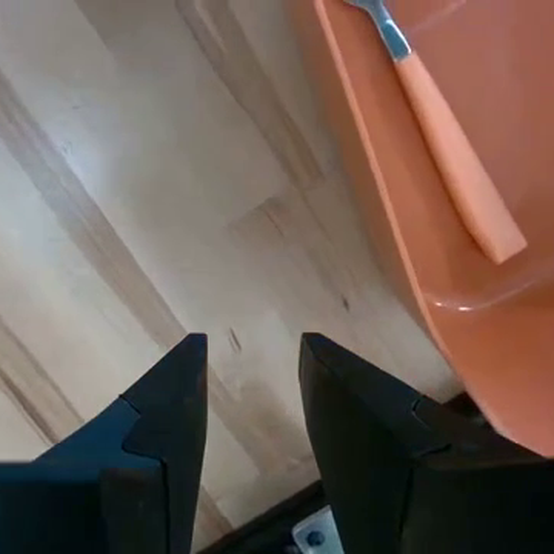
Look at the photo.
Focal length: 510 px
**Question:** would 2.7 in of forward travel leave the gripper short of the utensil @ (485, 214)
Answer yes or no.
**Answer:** yes

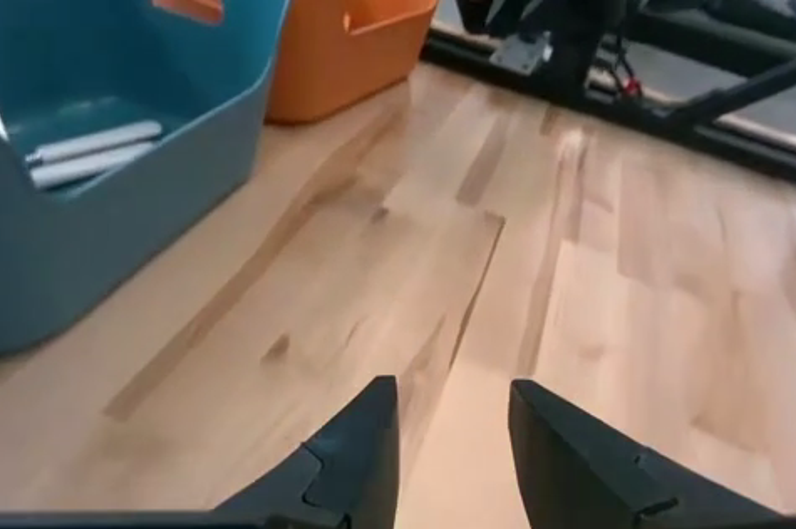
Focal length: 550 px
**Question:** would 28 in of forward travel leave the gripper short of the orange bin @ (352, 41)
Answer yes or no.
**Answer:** no

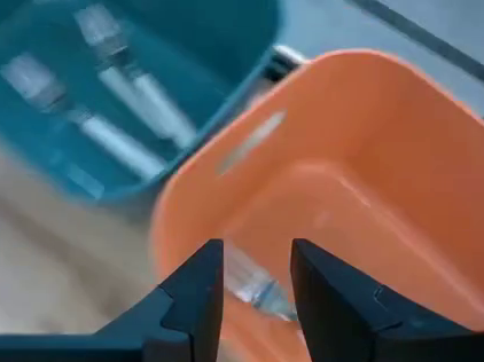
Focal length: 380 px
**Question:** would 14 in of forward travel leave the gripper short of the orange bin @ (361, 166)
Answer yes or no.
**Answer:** no

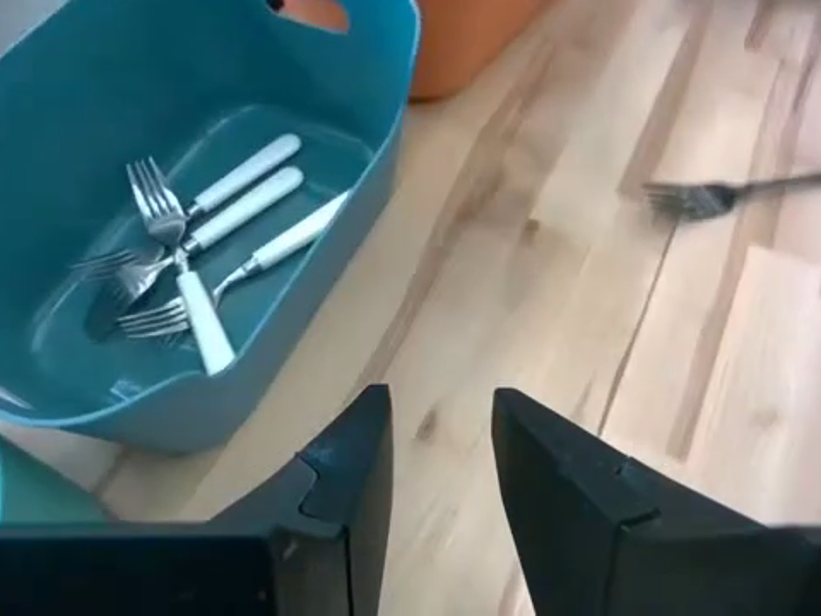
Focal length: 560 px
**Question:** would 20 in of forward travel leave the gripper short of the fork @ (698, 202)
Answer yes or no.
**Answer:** no

